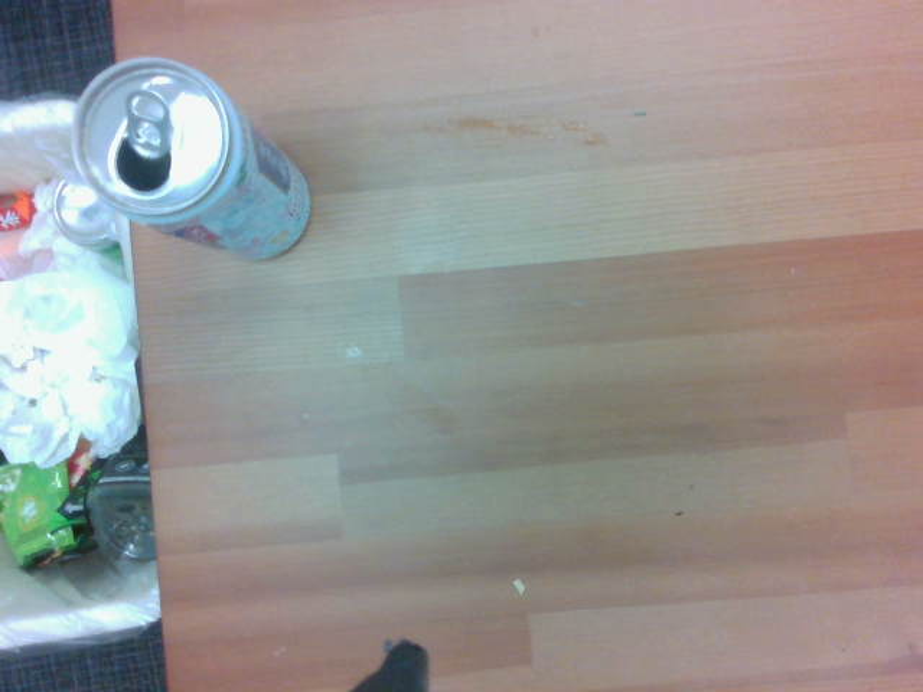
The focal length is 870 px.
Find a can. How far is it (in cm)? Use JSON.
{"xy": [185, 156], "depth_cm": 29.9}
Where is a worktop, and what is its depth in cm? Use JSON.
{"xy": [577, 405], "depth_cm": 43.7}
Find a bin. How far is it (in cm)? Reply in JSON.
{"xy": [74, 629], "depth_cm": 50.1}
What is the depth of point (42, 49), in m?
0.944
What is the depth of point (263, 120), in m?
0.441
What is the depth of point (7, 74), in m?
0.944
